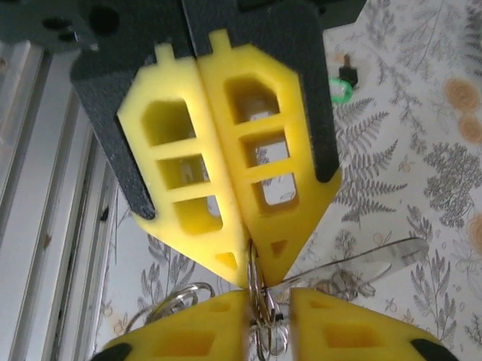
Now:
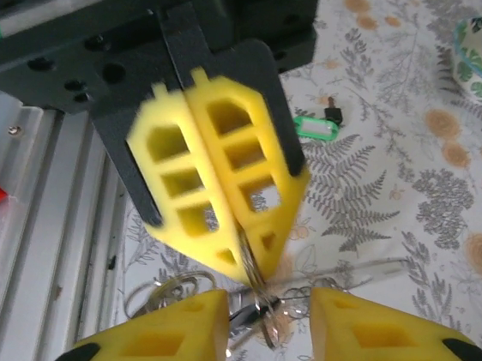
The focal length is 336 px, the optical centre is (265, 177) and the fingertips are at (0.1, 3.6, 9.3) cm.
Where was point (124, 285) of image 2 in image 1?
[116, 240]
